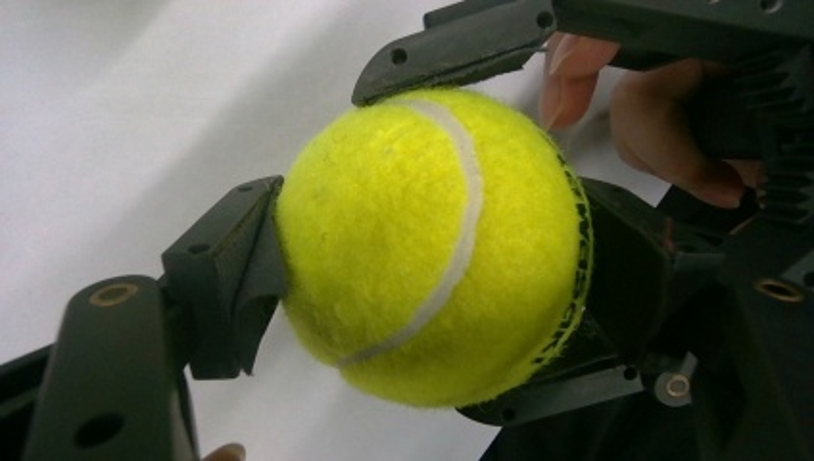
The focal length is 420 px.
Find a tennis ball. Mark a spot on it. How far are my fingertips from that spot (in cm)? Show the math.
Where the fingertips would meet: pixel (425, 212), depth ≈ 10.8 cm
Tennis ball: pixel (432, 225), depth ≈ 7.3 cm
Ahead = object depth − fingertip depth = 7.3 − 10.8 = -3.5 cm
Right of the fingertips ≈ 0.0 cm
Down from the fingertips ≈ 0.4 cm
Distance = √(ahead² + right² + down²) = √((-3.5)² + 0.0² + 0.4²) = 3.5 cm
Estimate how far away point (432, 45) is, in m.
0.09
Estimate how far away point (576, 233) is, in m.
0.08
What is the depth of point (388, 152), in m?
0.08
